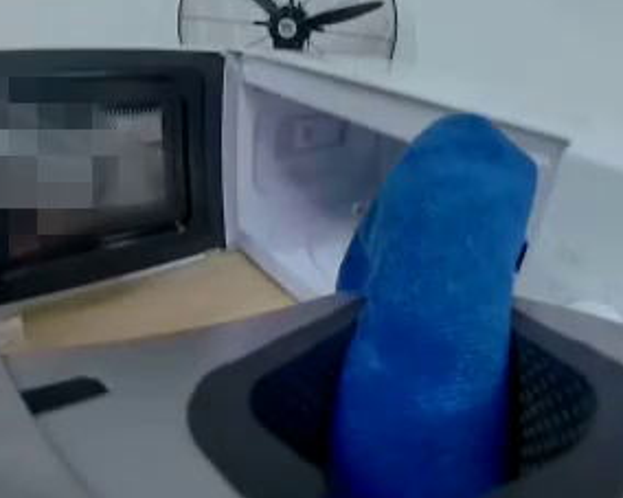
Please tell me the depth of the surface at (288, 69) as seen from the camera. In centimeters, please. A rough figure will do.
26
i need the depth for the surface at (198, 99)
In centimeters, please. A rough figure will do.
33
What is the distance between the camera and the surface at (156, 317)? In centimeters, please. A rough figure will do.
38
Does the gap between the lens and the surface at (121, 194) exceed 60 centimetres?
nope
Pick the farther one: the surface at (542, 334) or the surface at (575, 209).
surface at (575, 209)
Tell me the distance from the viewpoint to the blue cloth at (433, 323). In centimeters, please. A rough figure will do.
9
